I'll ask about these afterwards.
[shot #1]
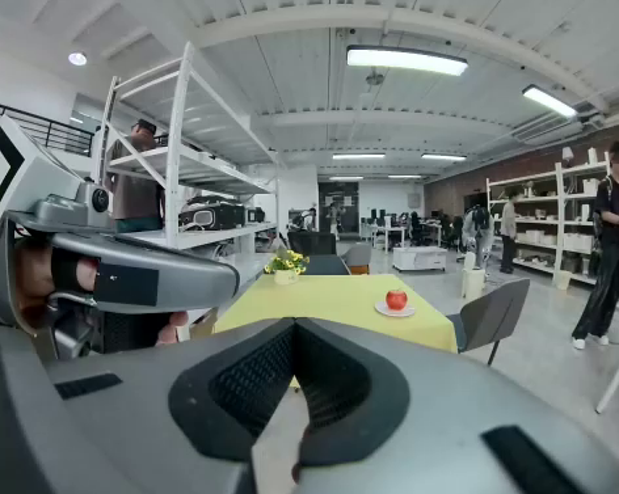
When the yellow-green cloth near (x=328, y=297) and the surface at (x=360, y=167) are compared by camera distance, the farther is the surface at (x=360, y=167).
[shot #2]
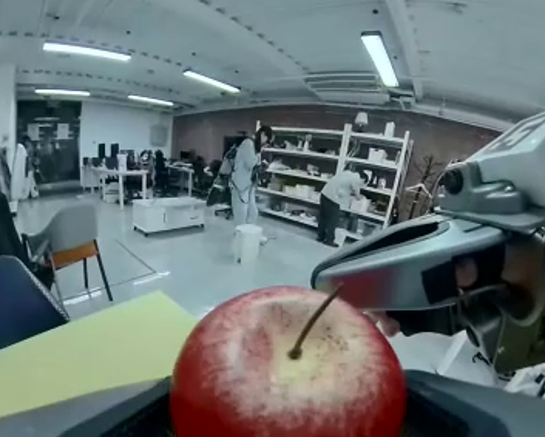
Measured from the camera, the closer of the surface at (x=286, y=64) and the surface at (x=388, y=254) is the surface at (x=388, y=254).
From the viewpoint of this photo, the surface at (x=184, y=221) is 343 cm away.
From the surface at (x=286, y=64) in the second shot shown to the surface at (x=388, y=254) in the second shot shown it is 444 cm.
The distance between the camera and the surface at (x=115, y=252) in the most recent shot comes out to 244 cm.
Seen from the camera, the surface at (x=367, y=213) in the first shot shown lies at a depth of 586 cm.
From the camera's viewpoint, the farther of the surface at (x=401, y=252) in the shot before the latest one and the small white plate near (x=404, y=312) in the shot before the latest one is the surface at (x=401, y=252) in the shot before the latest one.
